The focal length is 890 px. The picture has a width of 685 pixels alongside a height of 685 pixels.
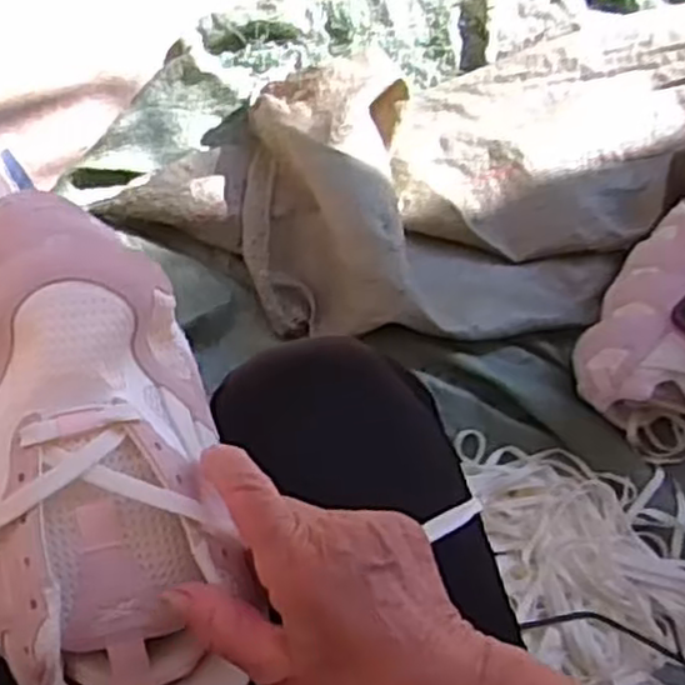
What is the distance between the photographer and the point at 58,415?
33.7 cm

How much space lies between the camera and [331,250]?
88.3cm

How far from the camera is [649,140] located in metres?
1.05

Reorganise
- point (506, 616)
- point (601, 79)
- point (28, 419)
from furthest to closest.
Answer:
1. point (601, 79)
2. point (506, 616)
3. point (28, 419)

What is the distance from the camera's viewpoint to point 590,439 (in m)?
0.93

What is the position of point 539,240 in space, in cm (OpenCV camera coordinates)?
(19.8, -10.5, 100.6)

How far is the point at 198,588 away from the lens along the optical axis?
0.33m

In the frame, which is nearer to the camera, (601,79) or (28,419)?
(28,419)

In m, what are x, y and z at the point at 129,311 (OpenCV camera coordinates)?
(-0.087, -0.012, 0.353)

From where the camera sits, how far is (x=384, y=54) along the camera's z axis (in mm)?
1069

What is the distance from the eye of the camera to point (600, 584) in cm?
82.9

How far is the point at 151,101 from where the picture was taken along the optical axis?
1019mm

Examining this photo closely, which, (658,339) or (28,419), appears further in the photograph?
(658,339)

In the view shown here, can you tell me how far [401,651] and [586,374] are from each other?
0.64 m

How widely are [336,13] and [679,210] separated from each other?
0.45 m

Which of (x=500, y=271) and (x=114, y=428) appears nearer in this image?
(x=114, y=428)

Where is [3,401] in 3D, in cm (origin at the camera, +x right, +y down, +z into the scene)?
(-13.9, 2.4, 34.6)

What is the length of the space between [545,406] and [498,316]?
0.10 meters

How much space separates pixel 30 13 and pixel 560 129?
0.66 metres

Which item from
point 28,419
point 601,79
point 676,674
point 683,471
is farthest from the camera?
point 601,79

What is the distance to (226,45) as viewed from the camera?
3.505ft

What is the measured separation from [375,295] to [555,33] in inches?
17.31

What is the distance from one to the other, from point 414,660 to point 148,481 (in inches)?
4.64
